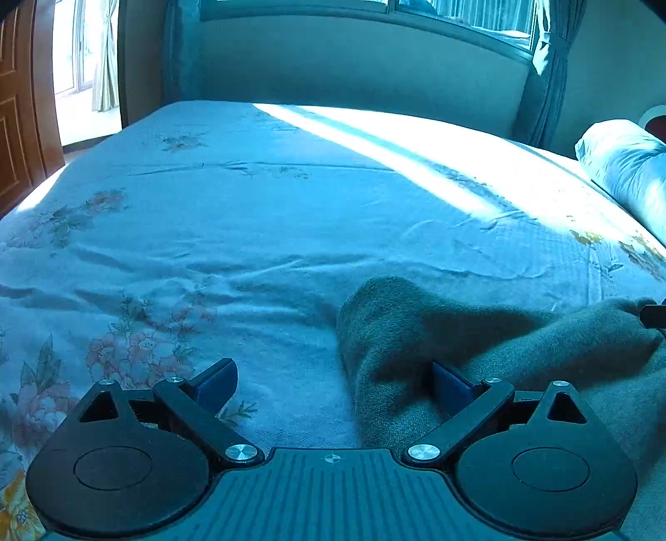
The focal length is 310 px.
Input: Not the pixel distance, the real one: how far is the pants seen at [479, 346] from the bed seen at [250, 233], in cm? A rough figure will do. Write numbers in words.
Output: twenty centimetres
Input: depth from camera for the spot at pixel [306, 284]
Measure in cm. A rough figure will do. Write numbers in words.
Output: twenty-two centimetres
Input: what depth is the pants seen at [479, 346] at
Measure in cm. A rough figure will do. Write numbers in words.
Output: fifteen centimetres
Input: Depth reading at the bed seen at [250, 233], in cm? A rough figure will do. Write numbers in words.
Output: twenty-six centimetres
Input: Quick one: the spot at pixel [103, 183] or the spot at pixel [262, 132], which is farther out from the camera?
Output: the spot at pixel [262, 132]
Input: Where along the depth axis is the spot at pixel [137, 487], counting from the camera, in cm? A rough figure will do. Write numbers in words.
Output: four centimetres
Input: What's the camera depth reading for the spot at pixel [219, 142], in cm? A rough figure will do. Write numbers in words.
Output: forty-six centimetres
